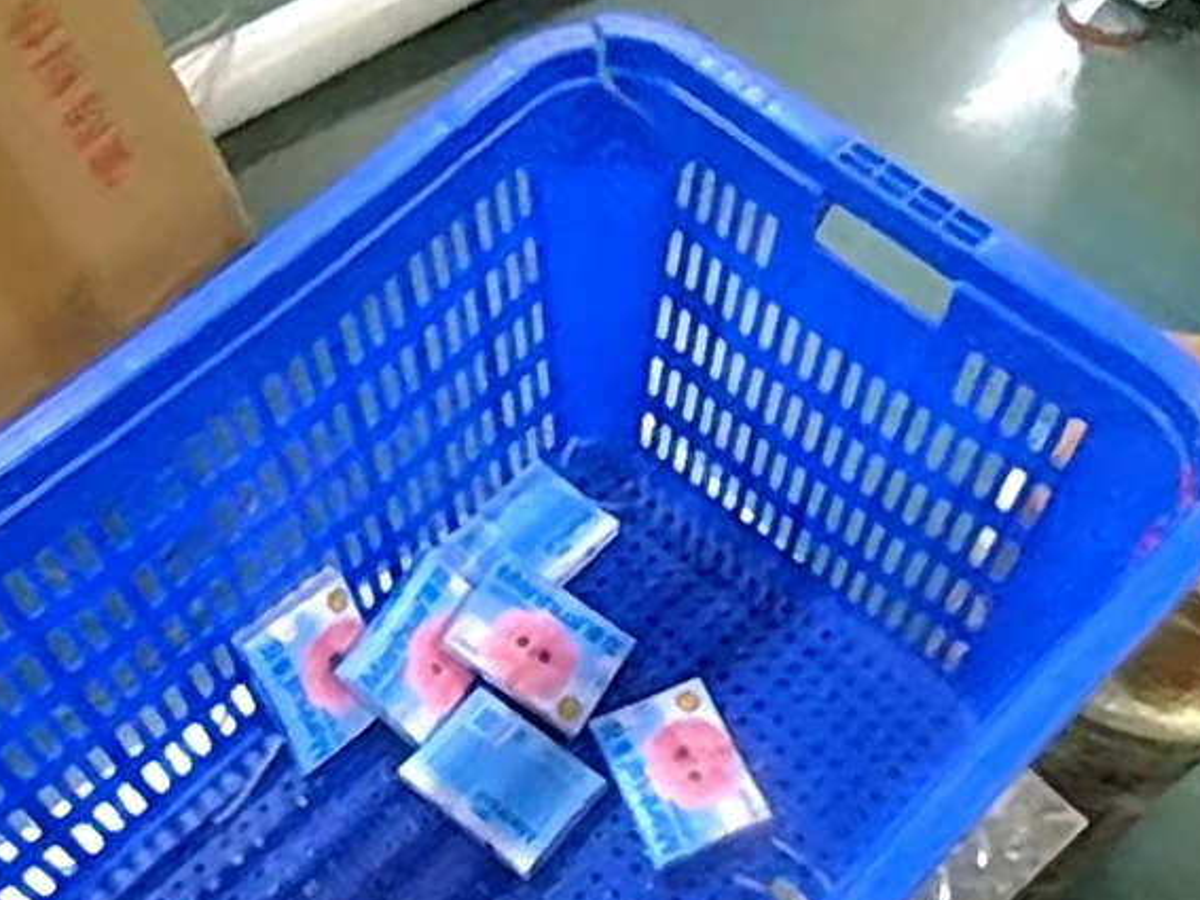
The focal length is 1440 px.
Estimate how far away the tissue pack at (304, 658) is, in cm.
100.2
